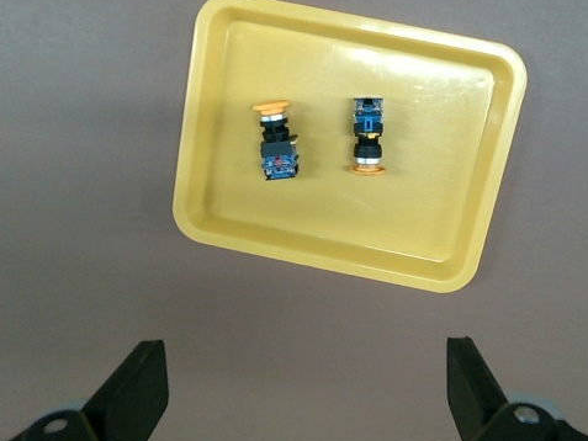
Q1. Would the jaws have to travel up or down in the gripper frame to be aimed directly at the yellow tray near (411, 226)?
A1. down

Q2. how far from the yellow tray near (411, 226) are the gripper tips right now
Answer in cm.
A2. 37.5 cm

